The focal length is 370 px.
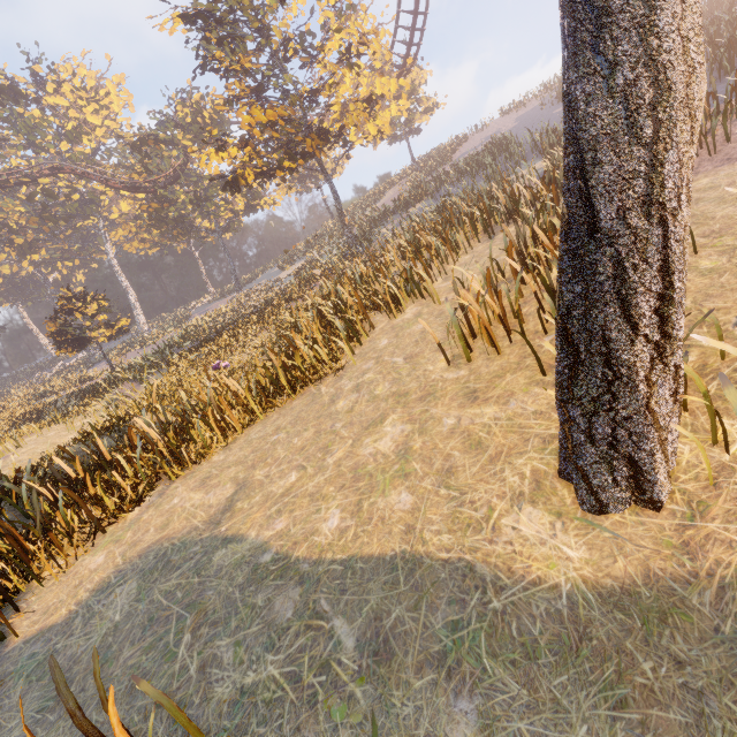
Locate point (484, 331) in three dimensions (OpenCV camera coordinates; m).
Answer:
(1.87, -0.61, 5.96)

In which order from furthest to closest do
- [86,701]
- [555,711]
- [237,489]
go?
[237,489] → [86,701] → [555,711]

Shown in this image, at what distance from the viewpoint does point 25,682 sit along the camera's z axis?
395 cm

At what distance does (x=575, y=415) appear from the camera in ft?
9.09

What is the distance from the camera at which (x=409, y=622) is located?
2.89m

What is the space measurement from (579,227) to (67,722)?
19.2 feet

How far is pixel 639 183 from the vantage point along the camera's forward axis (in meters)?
2.07

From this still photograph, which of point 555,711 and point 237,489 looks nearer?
point 555,711

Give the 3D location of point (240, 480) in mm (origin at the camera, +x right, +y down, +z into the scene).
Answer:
(-2153, 1883, 6180)

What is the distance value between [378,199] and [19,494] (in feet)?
143

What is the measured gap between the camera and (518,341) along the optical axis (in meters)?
5.77

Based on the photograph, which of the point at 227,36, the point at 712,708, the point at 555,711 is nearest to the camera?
the point at 712,708

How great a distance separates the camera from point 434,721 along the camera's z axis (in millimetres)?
2289

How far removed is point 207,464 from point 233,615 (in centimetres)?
416

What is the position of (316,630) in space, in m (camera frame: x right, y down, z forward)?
(-0.45, 2.26, 3.19)

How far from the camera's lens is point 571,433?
2852 millimetres

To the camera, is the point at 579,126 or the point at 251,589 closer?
the point at 579,126

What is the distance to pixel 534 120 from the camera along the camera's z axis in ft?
108

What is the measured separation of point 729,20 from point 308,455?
100ft

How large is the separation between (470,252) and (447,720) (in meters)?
11.5

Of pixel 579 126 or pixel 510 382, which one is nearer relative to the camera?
pixel 579 126

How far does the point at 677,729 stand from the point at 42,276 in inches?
2916

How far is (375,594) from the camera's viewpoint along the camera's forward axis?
10.6 ft
